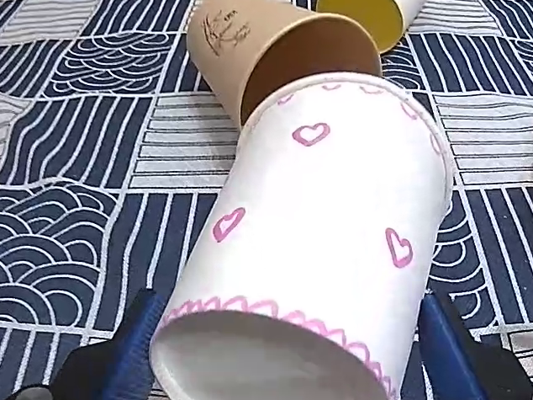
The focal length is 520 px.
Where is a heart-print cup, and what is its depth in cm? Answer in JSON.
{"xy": [283, 337], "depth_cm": 9.7}
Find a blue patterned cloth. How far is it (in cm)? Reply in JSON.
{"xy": [55, 128], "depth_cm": 25.0}
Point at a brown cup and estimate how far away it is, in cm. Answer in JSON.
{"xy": [250, 45], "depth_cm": 19.7}
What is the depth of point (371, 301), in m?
0.102
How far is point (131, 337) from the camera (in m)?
0.098
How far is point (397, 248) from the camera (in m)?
0.115
